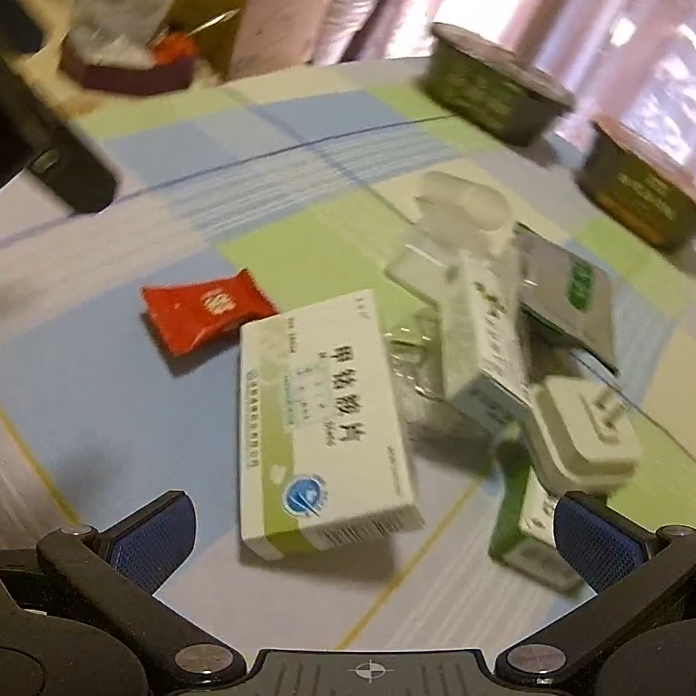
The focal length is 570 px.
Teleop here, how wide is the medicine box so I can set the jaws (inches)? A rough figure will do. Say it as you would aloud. three inches
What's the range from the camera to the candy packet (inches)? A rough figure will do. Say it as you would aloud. eleven inches
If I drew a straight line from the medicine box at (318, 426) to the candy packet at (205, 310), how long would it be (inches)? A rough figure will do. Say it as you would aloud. four inches
